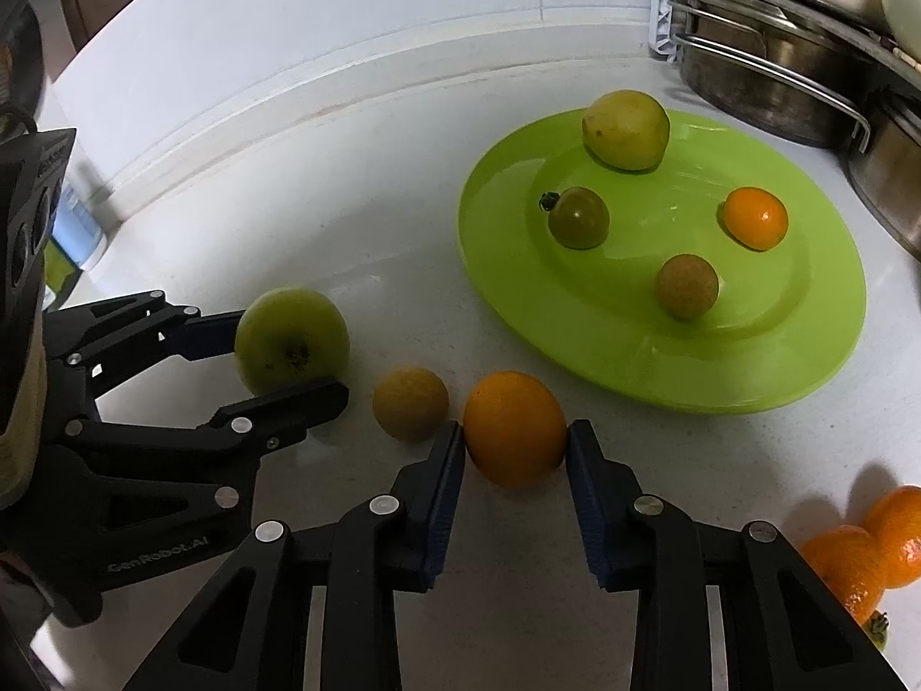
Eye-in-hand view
Operator: Suppose a toss meant for the green apple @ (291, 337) hit the yellowish fruit @ (624, 124) instead. Did it go wide to the left or right of the target, as seen by the camera?
Robot: right
Operator: If you cropped inward from the right edge of this photo, which would be cut off first, the green apple or the orange @ (514, 423)?
Robot: the orange
